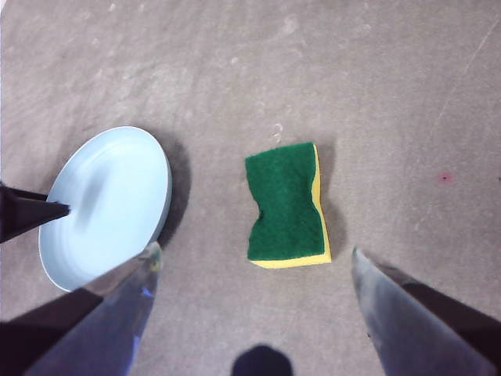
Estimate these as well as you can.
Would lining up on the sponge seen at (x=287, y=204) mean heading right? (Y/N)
Y
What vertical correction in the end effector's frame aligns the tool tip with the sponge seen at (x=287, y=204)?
down 1.9 in
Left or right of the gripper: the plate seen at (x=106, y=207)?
left
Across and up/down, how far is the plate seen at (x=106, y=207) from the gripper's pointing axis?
left 7.3 in / down 4.3 in
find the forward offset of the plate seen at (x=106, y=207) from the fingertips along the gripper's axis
around 11.2 in
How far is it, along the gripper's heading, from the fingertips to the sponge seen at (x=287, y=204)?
around 6.1 in
